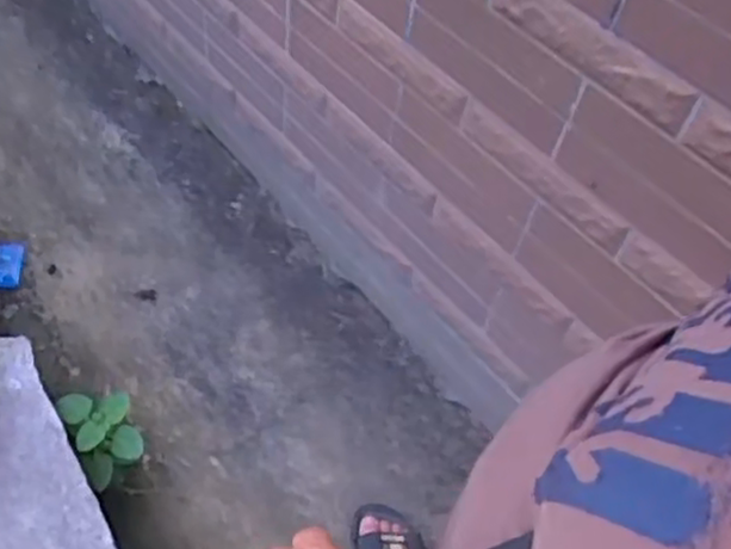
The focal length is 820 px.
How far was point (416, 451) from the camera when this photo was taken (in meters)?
1.314

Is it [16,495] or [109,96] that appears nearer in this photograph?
[16,495]

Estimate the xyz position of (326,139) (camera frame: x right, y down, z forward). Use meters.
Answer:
(-0.062, -0.211, 1.252)

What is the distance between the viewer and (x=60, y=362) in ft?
4.245

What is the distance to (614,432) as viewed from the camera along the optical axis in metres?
0.251

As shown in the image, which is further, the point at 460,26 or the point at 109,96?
the point at 109,96

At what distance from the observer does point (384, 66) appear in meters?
1.029

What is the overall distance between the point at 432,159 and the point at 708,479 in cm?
86.4

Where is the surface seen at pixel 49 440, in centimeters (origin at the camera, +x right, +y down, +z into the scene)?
(-41.0, 21.4, 105.7)

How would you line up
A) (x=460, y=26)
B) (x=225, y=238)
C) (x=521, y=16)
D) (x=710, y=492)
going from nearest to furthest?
(x=710, y=492) → (x=521, y=16) → (x=460, y=26) → (x=225, y=238)

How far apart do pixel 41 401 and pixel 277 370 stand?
399 millimetres

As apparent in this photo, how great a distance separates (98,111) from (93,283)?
1.299 feet

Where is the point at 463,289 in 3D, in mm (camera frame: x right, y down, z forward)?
(136, 18, 1190)

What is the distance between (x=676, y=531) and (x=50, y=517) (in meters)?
0.942

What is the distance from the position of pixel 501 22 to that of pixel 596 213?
0.227m

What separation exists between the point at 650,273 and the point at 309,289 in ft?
2.305

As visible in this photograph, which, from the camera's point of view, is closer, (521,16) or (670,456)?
(670,456)

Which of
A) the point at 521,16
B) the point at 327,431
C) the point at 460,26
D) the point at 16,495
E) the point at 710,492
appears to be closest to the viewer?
the point at 710,492

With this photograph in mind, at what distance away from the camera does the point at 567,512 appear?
0.242 m

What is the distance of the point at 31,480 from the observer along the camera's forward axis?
1.023 m

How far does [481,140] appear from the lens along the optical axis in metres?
0.977

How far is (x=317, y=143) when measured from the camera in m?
1.276

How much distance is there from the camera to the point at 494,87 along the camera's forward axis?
3.004ft
